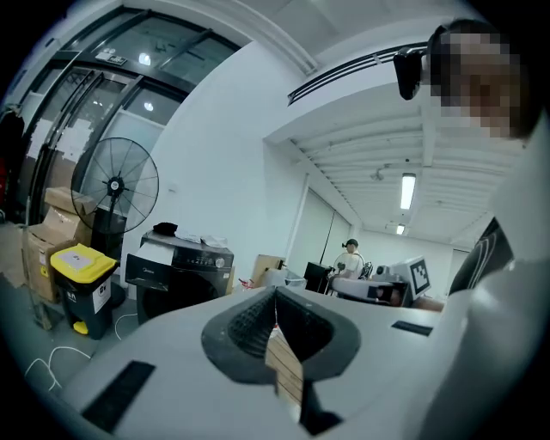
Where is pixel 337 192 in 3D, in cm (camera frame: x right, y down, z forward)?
(168.7, -79.5, 331.9)

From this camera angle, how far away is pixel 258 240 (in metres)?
1.99

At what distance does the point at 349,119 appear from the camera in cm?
128.3

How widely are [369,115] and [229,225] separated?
227.5 centimetres

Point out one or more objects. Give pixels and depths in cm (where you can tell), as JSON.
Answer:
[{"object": "drawer", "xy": [152, 252]}, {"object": "washing machine", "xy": [177, 271], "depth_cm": 63.8}]

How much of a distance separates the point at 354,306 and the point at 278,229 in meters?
2.17

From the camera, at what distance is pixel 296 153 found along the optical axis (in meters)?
2.23

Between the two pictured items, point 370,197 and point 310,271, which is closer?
point 310,271

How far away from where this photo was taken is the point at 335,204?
3.59 meters

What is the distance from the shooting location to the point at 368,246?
4371 millimetres

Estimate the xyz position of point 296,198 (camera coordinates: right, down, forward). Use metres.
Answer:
(0.408, -0.443, 2.459)

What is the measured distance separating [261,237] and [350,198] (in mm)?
2959

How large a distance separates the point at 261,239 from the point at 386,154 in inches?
93.76

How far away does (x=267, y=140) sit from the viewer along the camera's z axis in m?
1.89

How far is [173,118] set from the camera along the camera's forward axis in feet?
3.42

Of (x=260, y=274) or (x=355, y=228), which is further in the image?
(x=355, y=228)

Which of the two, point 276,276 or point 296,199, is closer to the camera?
point 276,276

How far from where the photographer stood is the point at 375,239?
4264mm
